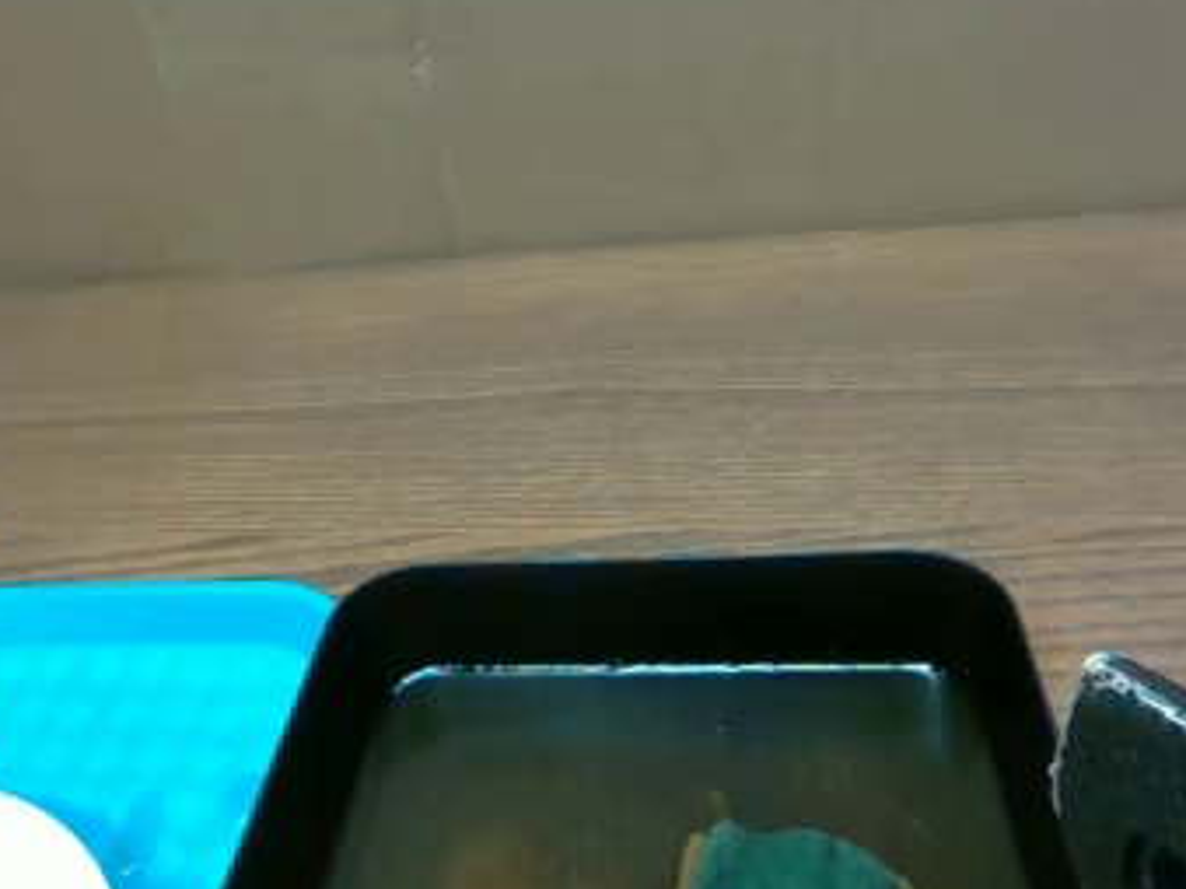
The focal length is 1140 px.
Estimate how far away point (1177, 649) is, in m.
0.32
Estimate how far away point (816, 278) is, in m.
0.56
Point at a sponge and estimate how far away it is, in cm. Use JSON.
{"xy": [774, 880], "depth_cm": 26.2}
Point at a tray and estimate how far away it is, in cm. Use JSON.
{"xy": [127, 673], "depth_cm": 37.3}
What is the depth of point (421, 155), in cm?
62.4
